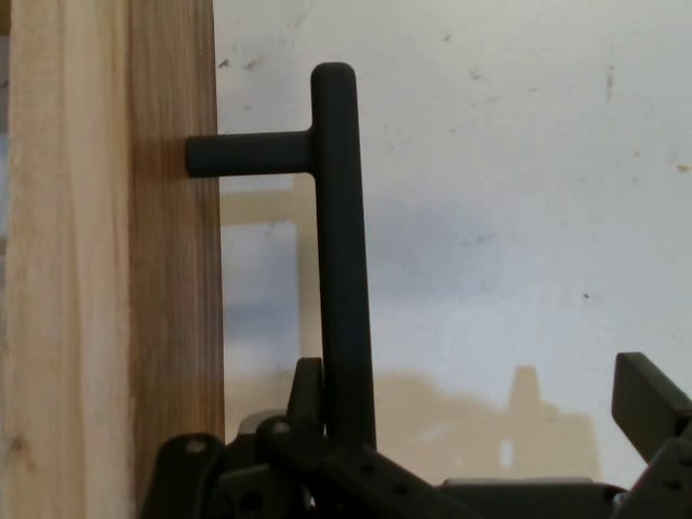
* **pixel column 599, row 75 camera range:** 0.280 meters
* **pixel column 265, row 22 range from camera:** 0.290 meters
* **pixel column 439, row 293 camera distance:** 0.269 meters
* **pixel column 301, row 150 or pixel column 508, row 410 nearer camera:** pixel column 301, row 150
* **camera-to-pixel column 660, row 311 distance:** 0.264 meters
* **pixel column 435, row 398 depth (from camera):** 0.263 meters
